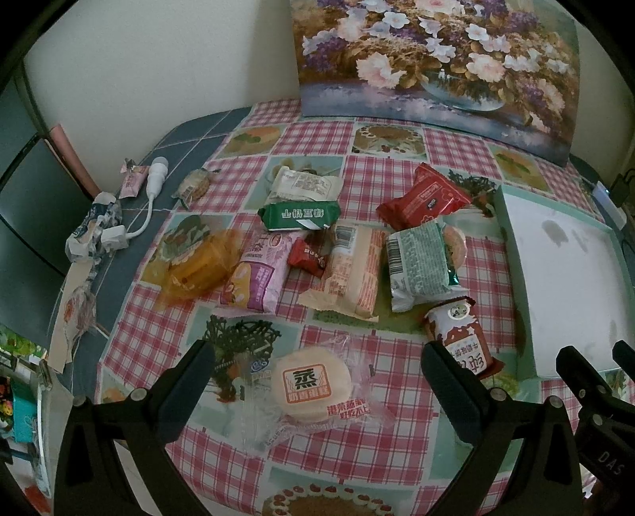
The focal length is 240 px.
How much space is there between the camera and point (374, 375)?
18.2cm

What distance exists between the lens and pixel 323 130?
14.80 inches

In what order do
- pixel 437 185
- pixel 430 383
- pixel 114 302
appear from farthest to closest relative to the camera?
pixel 114 302 > pixel 437 185 > pixel 430 383

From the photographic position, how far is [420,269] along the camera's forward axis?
7.21 inches

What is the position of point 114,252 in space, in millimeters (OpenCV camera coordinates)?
(-344, -33, 308)

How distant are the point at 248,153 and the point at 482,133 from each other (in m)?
0.441

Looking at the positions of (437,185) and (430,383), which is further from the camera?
(437,185)

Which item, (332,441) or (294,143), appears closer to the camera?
(332,441)

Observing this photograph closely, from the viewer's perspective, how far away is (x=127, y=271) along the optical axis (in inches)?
11.19

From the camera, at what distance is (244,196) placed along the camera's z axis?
31.4cm

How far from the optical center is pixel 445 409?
73 mm

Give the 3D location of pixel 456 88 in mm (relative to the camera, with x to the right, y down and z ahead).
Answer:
(251, -328, 285)

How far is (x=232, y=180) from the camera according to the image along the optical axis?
34.0 centimetres

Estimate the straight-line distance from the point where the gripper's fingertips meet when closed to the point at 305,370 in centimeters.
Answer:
4.1

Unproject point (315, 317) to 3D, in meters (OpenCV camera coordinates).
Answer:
(0.000, 0.041, 0.215)

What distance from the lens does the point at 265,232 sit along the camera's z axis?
0.782 feet

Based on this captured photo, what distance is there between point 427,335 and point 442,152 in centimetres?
28.9

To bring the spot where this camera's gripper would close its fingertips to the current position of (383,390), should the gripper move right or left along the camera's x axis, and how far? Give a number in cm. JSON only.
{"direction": "right", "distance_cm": 5.4}

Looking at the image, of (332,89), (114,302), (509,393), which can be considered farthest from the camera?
(332,89)

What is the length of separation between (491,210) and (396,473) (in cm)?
30.7

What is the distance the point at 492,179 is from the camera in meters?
0.273

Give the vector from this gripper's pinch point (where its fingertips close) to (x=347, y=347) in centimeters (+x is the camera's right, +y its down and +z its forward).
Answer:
(2.7, 2.8, 6.7)

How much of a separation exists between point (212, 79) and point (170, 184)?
1.149ft

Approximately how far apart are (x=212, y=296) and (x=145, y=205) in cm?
28.4

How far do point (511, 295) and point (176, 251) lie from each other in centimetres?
40.4

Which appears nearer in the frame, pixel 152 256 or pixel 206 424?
pixel 206 424

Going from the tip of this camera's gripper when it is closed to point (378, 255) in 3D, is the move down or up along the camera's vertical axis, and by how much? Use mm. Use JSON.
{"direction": "up", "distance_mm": 49}
